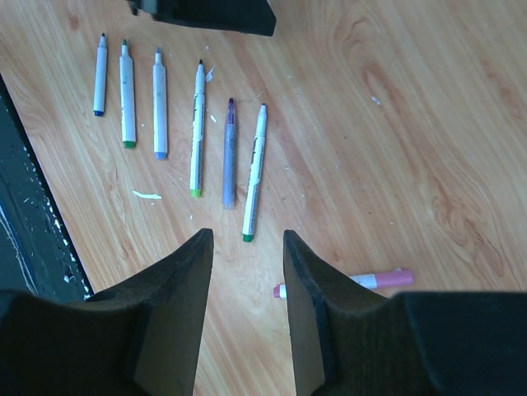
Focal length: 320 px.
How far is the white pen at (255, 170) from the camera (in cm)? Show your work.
True size ≈ 13.0 cm
Edges: (247, 242), (263, 104)
Size in pixels = sqrt((263 - 247)^2 + (242 - 104)^2) = 139 px
Distance = focal length * true size / size in pixels = 320 * 13.0 / 139 = 29.9 cm
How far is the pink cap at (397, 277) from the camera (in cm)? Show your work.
True size ≈ 3.0 cm
Edges: (377, 280), (413, 276)
Size in pixels = sqrt((413 - 377)^2 + (280 - 276)^2) = 36 px
Distance = focal length * true size / size in pixels = 320 * 3.0 / 36 = 26.7 cm
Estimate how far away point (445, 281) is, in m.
0.273
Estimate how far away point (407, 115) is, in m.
0.275
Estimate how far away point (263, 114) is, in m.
0.299
